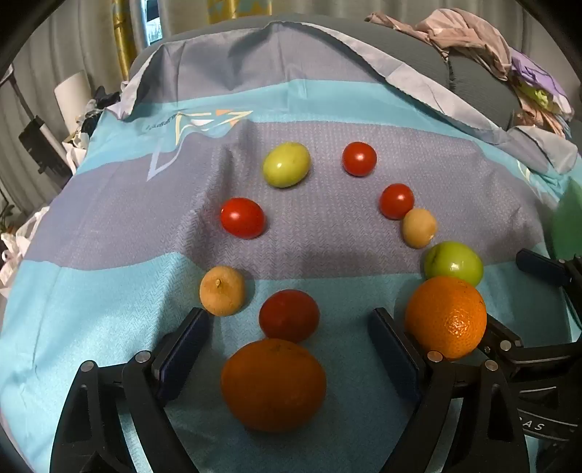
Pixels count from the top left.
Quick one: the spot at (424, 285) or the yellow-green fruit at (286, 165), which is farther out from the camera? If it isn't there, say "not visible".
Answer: yellow-green fruit at (286, 165)
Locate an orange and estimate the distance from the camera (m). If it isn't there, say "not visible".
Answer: (272, 384), 0.066 m
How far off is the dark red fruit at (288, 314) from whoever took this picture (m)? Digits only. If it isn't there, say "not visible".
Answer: 0.096
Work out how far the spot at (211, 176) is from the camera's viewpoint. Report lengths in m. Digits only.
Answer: 0.143
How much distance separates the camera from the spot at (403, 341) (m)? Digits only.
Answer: 0.078
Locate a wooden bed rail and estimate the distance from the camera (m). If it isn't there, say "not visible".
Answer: not visible
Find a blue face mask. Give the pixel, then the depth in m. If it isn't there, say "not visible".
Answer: not visible
